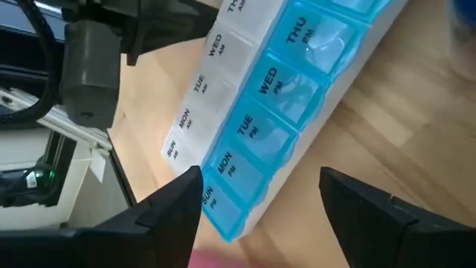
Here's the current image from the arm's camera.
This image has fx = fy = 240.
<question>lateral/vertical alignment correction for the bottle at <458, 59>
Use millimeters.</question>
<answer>right 82 mm, up 50 mm</answer>
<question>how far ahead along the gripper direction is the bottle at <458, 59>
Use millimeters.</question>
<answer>12 mm</answer>
